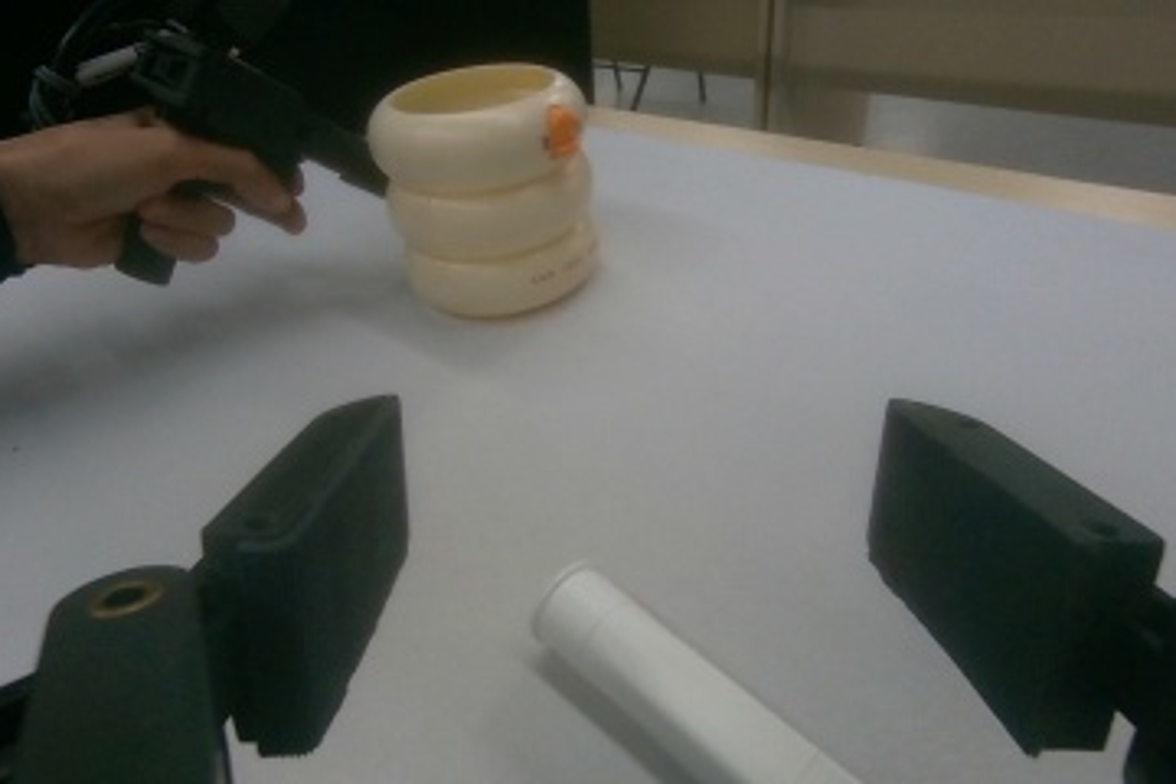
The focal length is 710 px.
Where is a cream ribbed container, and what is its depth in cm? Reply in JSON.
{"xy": [475, 129], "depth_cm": 31.2}
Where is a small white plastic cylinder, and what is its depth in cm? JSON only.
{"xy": [730, 743], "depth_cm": 16.2}
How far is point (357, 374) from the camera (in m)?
0.324
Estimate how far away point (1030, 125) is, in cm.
160.3
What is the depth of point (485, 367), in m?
0.319
